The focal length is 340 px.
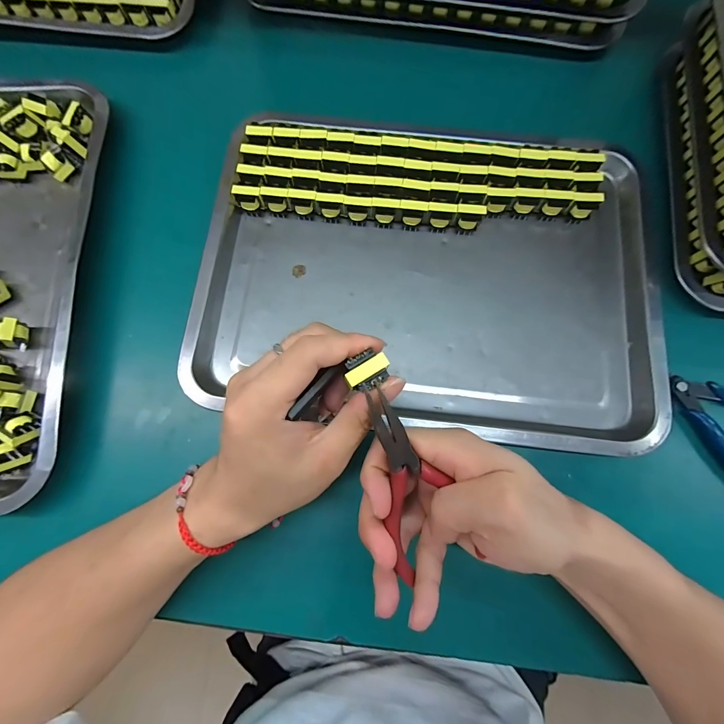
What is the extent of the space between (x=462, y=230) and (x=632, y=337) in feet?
0.548

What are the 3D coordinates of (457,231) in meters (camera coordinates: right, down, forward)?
(0.087, -0.119, 0.313)

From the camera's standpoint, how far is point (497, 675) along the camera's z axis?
0.381 metres

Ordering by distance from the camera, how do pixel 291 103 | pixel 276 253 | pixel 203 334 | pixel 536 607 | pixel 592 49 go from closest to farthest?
pixel 536 607 < pixel 203 334 < pixel 276 253 < pixel 592 49 < pixel 291 103

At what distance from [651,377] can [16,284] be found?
54.3 centimetres

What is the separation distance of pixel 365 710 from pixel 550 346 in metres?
0.356

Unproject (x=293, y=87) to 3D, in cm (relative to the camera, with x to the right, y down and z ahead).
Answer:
(-8.4, -33.7, 41.9)

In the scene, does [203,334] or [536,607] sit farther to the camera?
[203,334]

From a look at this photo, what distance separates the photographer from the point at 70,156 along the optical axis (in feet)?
1.036

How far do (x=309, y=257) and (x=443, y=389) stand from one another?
16.7 cm

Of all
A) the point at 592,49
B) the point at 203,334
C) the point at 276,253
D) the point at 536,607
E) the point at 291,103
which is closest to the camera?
the point at 536,607

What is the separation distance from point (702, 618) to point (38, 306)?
0.510m

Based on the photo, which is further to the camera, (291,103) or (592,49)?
(291,103)

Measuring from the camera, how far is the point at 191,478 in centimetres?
21.8

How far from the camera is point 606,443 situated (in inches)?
10.01

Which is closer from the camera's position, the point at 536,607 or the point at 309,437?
the point at 309,437

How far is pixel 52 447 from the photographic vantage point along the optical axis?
0.253 meters

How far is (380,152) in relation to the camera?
12.16 inches

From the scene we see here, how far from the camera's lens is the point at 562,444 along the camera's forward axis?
0.253 m

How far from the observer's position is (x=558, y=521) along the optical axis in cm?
17.1

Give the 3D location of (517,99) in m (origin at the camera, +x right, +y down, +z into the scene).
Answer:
(0.193, -0.326, 0.425)

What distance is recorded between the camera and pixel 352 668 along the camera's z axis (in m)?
0.338

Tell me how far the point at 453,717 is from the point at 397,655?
0.275 ft
